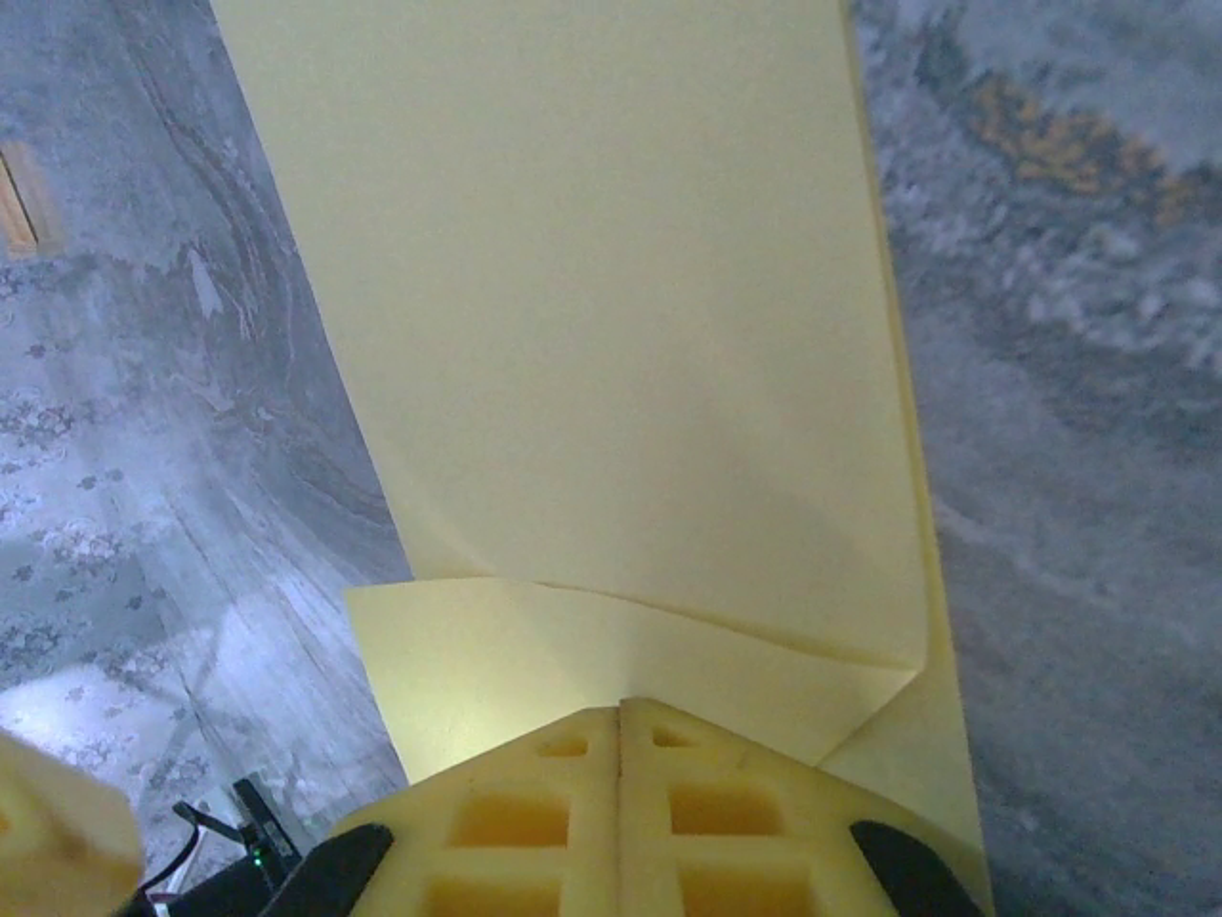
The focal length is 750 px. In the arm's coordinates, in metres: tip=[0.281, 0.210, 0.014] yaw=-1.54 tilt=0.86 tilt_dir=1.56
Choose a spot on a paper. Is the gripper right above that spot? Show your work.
Paper: pixel (587, 224)
Going straight down, the gripper lands at: (638, 730)
Error right in the image ≈ -0.005 m
Error up in the image ≈ 0.062 m
Image right, in the arm's axes = (cos(yaw), sin(yaw)) = (cos(-1.54), sin(-1.54)) = (0.031, -1.000)
Image up, in the arm's axes = (-sin(yaw), cos(yaw)) = (1.000, 0.031)
Move = error right × image right + error up × image up = -0.005 × (0.031, -1.000) + 0.062 × (1.000, 0.031) = (0.062, 0.007) m
New position = tip + move = (0.281, 0.210) + (0.062, 0.007) = (0.343, 0.217) m
Length of the move = √(0.062² + 0.007²) = 0.062 m
Lined up (within 0.02 m)? 0.062 ≥ 0.02, so no
